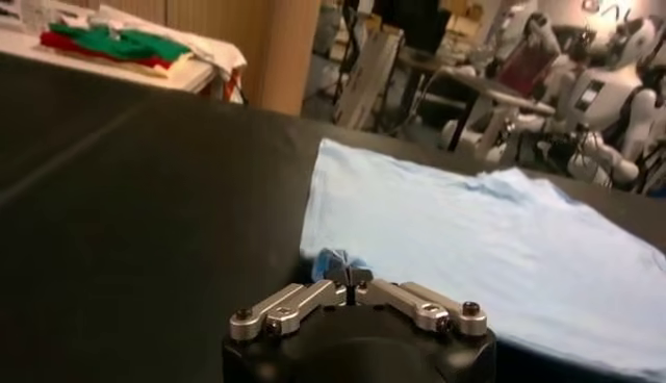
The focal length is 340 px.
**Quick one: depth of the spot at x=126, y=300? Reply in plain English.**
Roughly 26.4 centimeters.

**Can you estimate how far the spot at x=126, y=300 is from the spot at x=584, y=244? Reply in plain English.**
I get 60.3 centimeters.

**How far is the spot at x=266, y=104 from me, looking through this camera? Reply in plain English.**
192.9 centimeters.

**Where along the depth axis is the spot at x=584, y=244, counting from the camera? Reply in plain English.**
The depth is 51.9 centimeters.

